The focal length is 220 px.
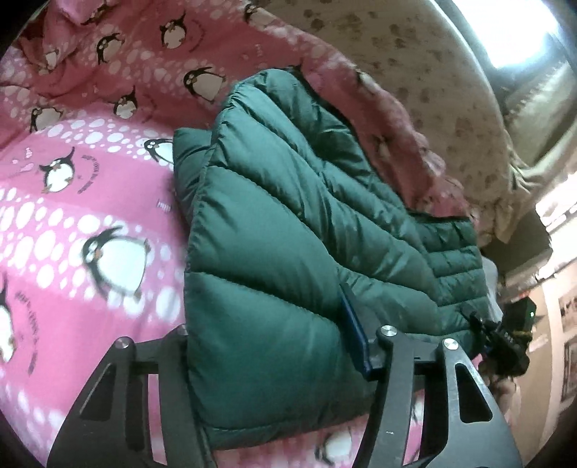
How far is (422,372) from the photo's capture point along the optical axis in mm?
64

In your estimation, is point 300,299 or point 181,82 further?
point 181,82

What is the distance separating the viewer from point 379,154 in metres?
0.333

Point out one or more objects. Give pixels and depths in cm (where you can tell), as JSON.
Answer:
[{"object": "beige spotted cover", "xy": [433, 72], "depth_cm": 27.2}, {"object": "pink penguin-print blanket", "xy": [90, 202]}, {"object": "dark green quilted puffer jacket", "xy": [289, 230]}]

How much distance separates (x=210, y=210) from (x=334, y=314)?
0.077 m

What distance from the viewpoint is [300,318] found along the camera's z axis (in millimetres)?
91

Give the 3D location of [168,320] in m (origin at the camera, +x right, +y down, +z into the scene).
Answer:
(-0.077, 0.055, 0.123)

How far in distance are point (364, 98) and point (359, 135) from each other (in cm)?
6.2

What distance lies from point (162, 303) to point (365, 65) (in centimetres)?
41.2

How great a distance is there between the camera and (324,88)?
25.9 cm

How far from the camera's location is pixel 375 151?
329 millimetres

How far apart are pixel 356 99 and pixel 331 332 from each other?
315 millimetres

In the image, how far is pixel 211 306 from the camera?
72 millimetres

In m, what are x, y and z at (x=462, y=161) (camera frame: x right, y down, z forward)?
(0.454, -0.191, 0.417)

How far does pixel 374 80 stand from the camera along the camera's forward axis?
28.3 centimetres

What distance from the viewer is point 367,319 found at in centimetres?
8.7

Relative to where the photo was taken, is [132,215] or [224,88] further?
[224,88]
